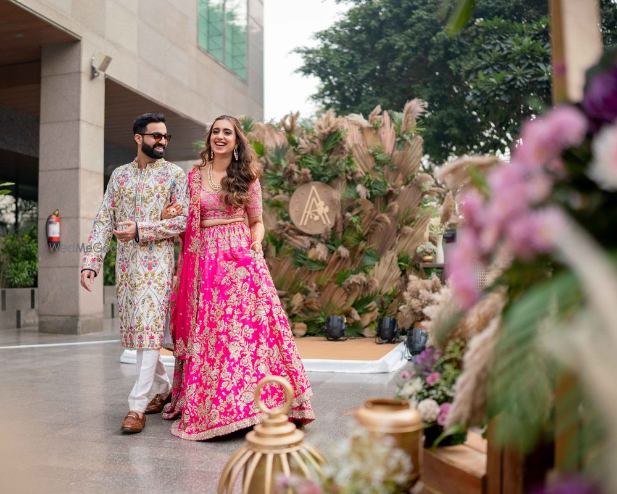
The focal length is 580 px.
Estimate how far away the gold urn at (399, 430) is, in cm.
153.0
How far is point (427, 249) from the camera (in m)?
7.848
